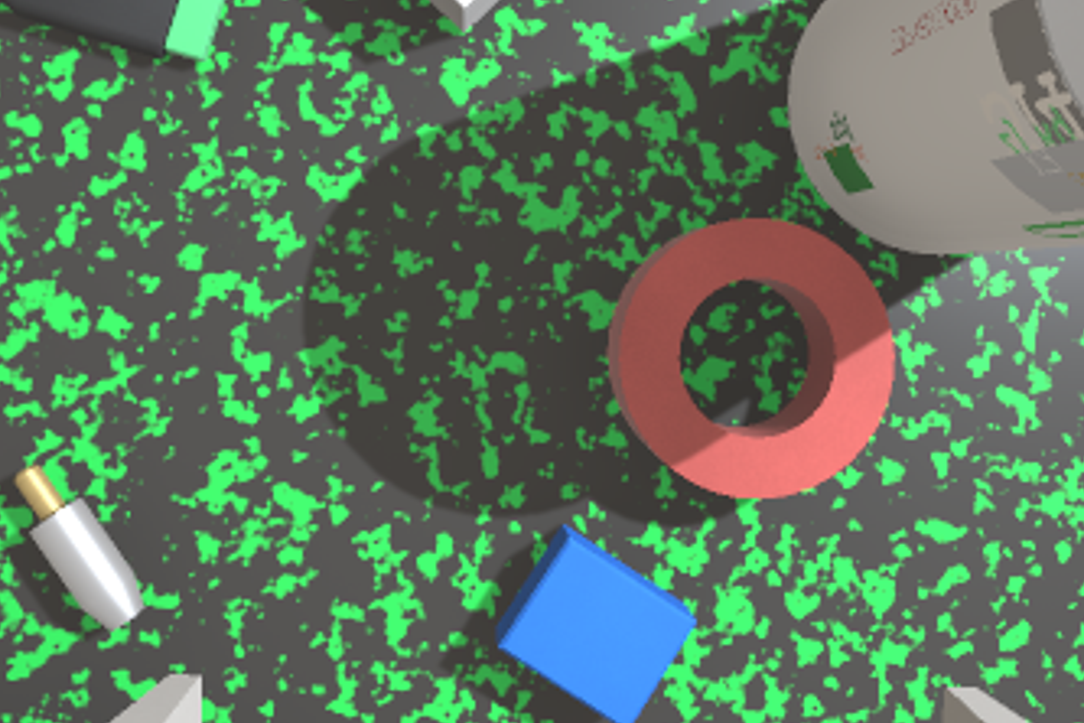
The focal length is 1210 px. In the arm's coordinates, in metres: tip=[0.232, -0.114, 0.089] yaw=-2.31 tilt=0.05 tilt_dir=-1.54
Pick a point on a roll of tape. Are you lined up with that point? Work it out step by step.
Roll of tape: pixel (825, 392)
Spot straight below the gripper: (525, 533)
Offset right in the image ≈ 0.059 m
Offset up in the image ≈ 0.032 m
Image right, in the arm's axes = (cos(yaw), sin(yaw)) = (cos(-2.31), sin(-2.31)) = (-0.674, -0.739)
Image up, in the arm's axes = (-sin(yaw), cos(yaw)) = (0.739, -0.674)
Move = offset right × image right + offset up × image up = 0.059 × (-0.674, -0.739) + 0.032 × (0.739, -0.674) = (-0.016, -0.065) m
Goal = tip + move = (0.232, -0.114) + (-0.016, -0.065) = (0.216, -0.179) m
Distance to move = √((-0.016)² + (-0.065)²) = 0.067 m
Lined up (within 0.02 m)? 0.067 ≥ 0.02, so no
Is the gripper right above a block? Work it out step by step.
Block: pixel (594, 626)
Spot straight below the gripper: (525, 533)
Offset right in the image ≈ 0.013 m
Offset up in the image ≈ -0.015 m
Image right, in the arm's axes = (cos(yaw), sin(yaw)) = (cos(-2.31), sin(-2.31)) = (-0.674, -0.739)
Image up, in the arm's axes = (-sin(yaw), cos(yaw)) = (0.739, -0.674)
Move = offset right × image right + offset up × image up = 0.013 × (-0.674, -0.739) + (-0.015) × (0.739, -0.674) = (-0.020, 0.001) m
Goal = tip + move = (0.232, -0.114) + (-0.020, 0.001) = (0.212, -0.113) m
Distance to move = √((-0.020)² + 0.001²) = 0.02002 m
Lined up (within 0.02 m)? 0.02002 ≥ 0.02, so no
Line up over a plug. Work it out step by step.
Plug: pixel (79, 552)
Spot straight below the gripper: (525, 533)
Offset right in the image ≈ -0.089 m
Offset up in the image ≈ -0.002 m
Image right, in the arm's axes = (cos(yaw), sin(yaw)) = (cos(-2.31), sin(-2.31)) = (-0.674, -0.739)
Image up, in the arm's axes = (-sin(yaw), cos(yaw)) = (0.739, -0.674)
Move = offset right × image right + offset up × image up = -0.089 × (-0.674, -0.739) + (-0.002) × (0.739, -0.674) = (0.059, 0.067) m
Goal = tip + move = (0.232, -0.114) + (0.059, 0.067) = (0.291, -0.047) m
Distance to move = √(0.059² + 0.067²) = 0.089 m
Lined up before the move (within 0.02 m)? 0.089 ≥ 0.02, so no
